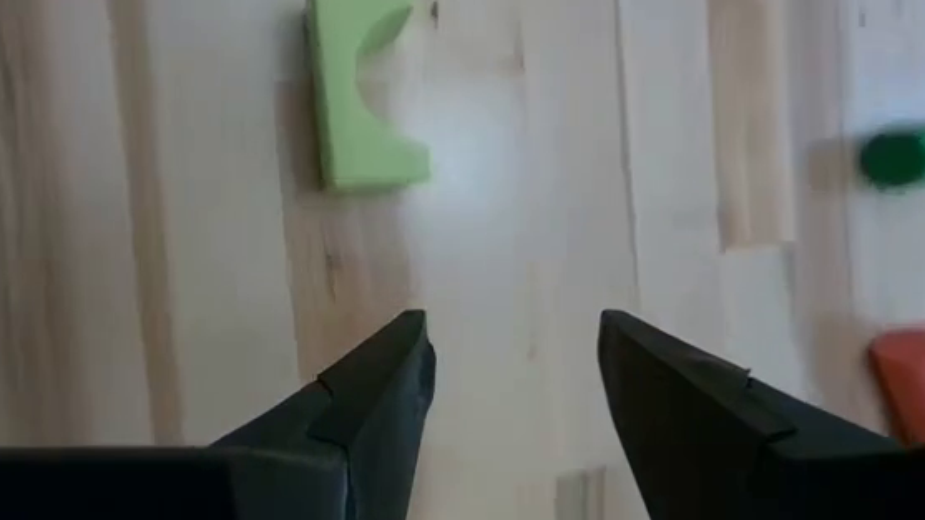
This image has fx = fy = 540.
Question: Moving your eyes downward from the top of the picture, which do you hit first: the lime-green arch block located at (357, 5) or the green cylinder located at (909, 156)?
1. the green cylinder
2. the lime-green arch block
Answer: 2

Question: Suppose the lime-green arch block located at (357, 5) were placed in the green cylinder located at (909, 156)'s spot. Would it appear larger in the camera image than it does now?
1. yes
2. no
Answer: 2

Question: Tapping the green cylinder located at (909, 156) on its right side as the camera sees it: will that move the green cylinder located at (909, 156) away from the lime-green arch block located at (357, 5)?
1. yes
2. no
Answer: 2

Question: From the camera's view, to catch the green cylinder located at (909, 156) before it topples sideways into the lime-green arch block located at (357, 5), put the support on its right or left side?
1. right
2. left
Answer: 2

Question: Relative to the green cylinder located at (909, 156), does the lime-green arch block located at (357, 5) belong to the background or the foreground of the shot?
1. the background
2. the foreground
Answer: 2

